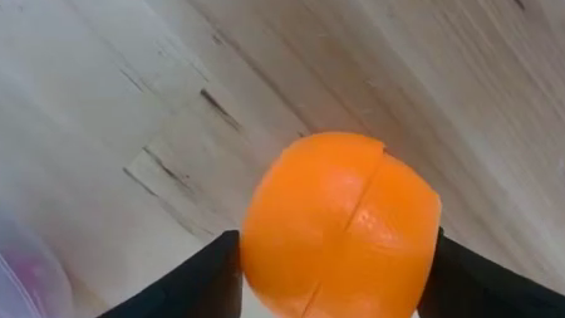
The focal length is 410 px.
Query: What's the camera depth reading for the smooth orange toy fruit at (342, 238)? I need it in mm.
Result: 85
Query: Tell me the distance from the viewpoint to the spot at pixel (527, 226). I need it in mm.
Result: 131
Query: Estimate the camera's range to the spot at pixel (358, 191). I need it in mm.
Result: 88
